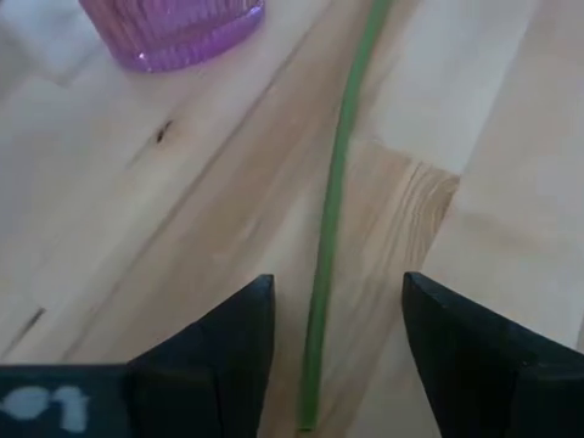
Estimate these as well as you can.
[request] What's the camera's distance to the point at (59,201)?
[reply] 0.136 meters
[request] Report the depth value at the point at (33,102).
[reply] 0.159 meters
[request] Of the two, the point at (247,132) and the point at (315,242), which is closest to the camera?
[reply] the point at (315,242)
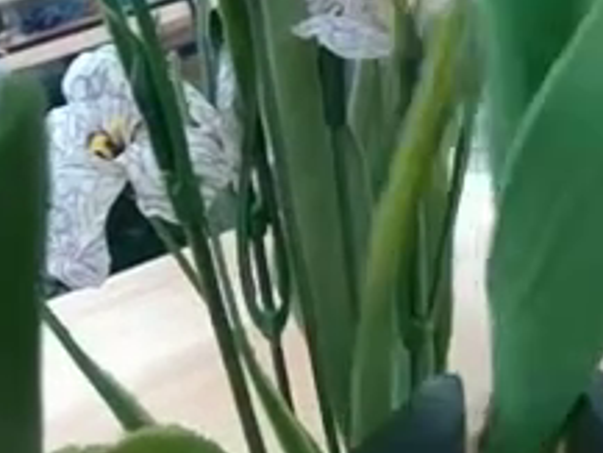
[request] What's the camera's distance to the point at (534,43)?
[reply] 0.091 meters
[request] Report the depth value at the point at (437,29).
[reply] 0.132 meters
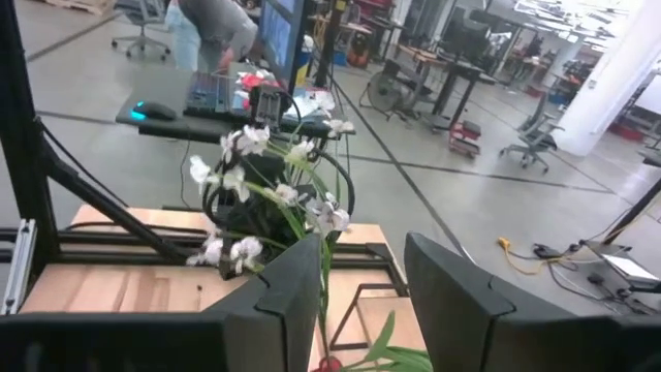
[request] What's the camera's distance to the point at (585,212)?
[reply] 3.772 meters
[request] Report the depth value at the point at (52,80).
[reply] 2.996 meters
